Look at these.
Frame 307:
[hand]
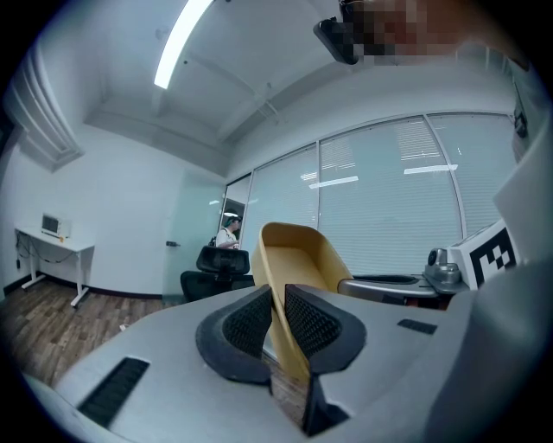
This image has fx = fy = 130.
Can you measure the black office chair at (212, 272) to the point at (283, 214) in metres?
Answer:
0.87
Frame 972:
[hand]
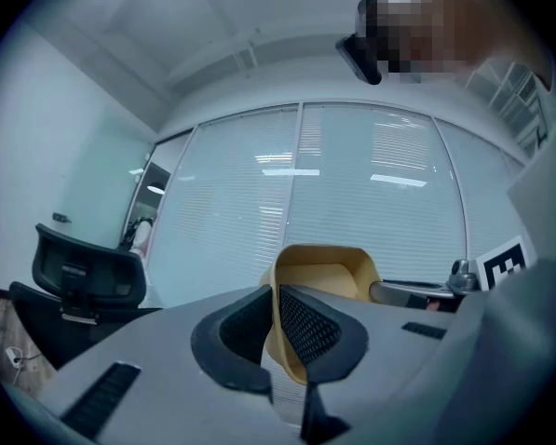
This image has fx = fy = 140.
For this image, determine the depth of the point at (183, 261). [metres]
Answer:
0.82
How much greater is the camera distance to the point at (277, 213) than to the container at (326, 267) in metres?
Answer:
0.57
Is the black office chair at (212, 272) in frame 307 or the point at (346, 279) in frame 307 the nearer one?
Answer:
point at (346, 279) in frame 307
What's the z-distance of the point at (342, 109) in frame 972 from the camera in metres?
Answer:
0.79
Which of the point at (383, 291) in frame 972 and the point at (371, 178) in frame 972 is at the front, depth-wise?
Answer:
point at (383, 291) in frame 972
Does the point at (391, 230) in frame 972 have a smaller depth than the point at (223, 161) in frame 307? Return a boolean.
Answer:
True
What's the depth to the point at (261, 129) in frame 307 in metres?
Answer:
2.14
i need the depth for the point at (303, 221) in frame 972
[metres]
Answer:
0.70
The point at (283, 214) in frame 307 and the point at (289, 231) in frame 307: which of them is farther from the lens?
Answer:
point at (283, 214) in frame 307
